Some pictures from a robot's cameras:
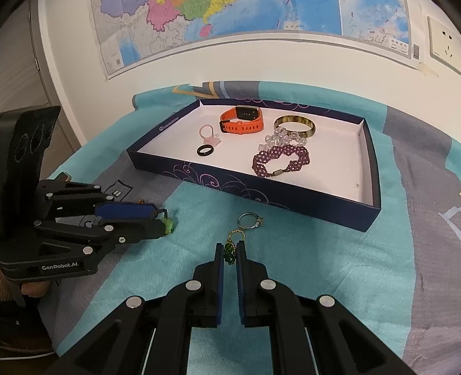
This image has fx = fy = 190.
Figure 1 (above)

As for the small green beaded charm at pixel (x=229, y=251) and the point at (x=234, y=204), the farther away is the point at (x=234, y=204).
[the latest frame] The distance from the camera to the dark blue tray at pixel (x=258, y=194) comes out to 167 mm.
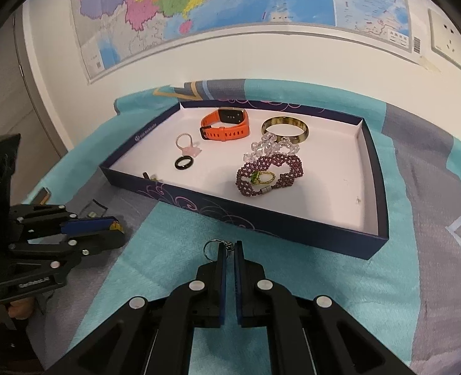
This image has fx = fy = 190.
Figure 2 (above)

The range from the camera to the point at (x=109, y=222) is 154 mm.
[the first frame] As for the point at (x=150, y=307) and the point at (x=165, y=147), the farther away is the point at (x=165, y=147).
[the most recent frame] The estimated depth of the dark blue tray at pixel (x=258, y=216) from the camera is 127 mm.
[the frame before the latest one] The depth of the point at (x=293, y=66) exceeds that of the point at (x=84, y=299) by 180 mm.
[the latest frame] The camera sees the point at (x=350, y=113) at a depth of 250 mm.
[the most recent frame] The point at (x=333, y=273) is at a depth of 108 mm.
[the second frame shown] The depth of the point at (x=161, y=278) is 125 mm.
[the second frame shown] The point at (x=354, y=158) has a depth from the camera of 187 mm.
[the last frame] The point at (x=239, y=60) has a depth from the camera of 299 mm.
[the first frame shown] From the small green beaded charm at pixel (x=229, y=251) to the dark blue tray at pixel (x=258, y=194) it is 59 mm.
